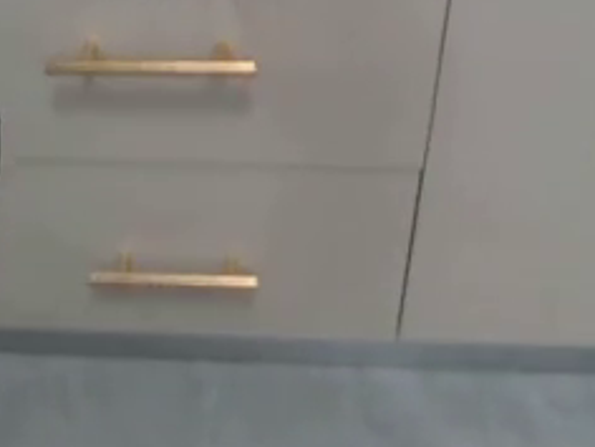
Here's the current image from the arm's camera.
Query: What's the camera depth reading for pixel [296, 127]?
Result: Along the camera's viewing axis, pixel [296, 127] is 0.602 meters out.
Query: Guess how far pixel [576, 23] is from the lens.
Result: In camera coordinates, pixel [576, 23] has a depth of 0.538 meters.
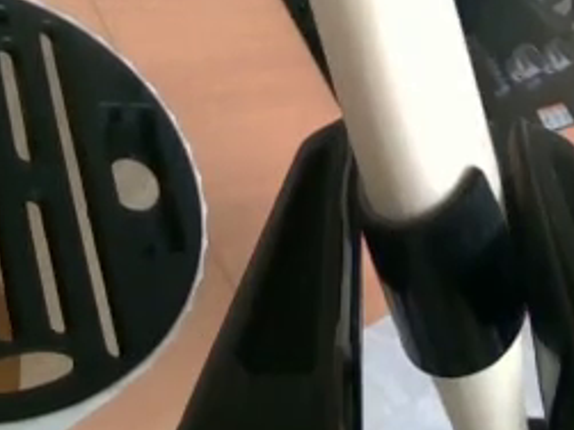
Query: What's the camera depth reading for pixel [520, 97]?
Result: Along the camera's viewing axis, pixel [520, 97] is 0.807 meters out.
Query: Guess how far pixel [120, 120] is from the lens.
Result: In camera coordinates, pixel [120, 120] has a depth of 0.249 meters.
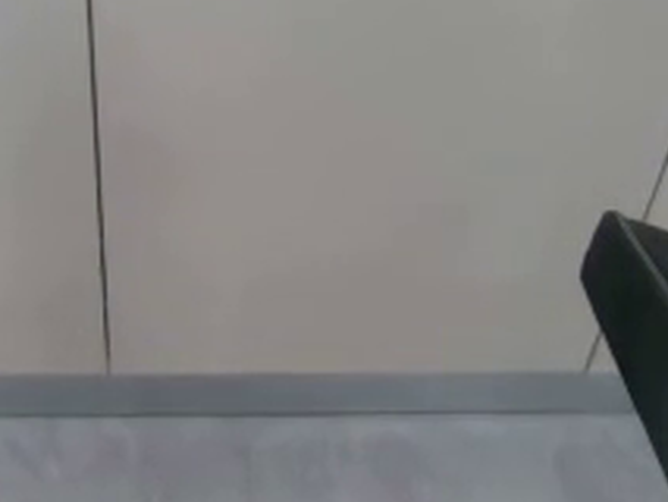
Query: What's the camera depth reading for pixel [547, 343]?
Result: Along the camera's viewing axis, pixel [547, 343] is 0.902 meters out.
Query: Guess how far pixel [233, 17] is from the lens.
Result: In camera coordinates, pixel [233, 17] has a depth of 0.647 meters.
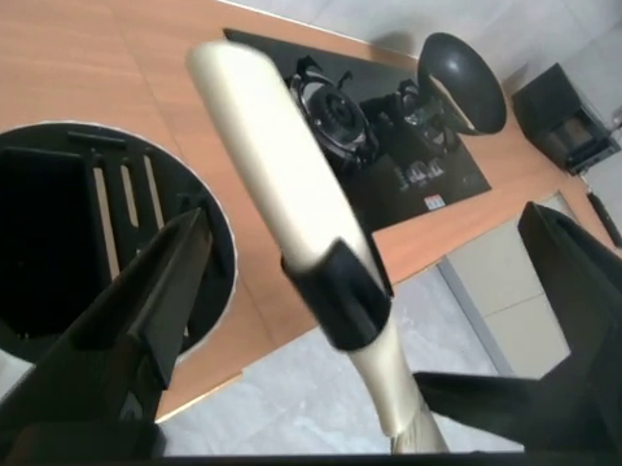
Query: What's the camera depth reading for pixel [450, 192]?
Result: Along the camera's viewing axis, pixel [450, 192] is 0.959 meters out.
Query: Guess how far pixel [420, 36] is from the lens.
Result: In camera coordinates, pixel [420, 36] has a depth of 1.119 meters.
